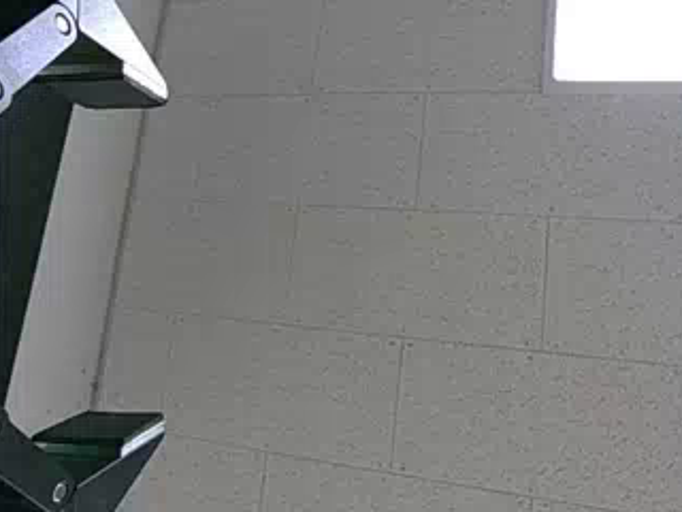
**does the spot at (516, 182) sit closer to the lens than the spot at (175, 276) does**
yes

**I need to know if the spot at (672, 417) is closer than 0.46 meters to the camera.**
no

**The spot at (135, 139) — depth?**
around 1.305 meters

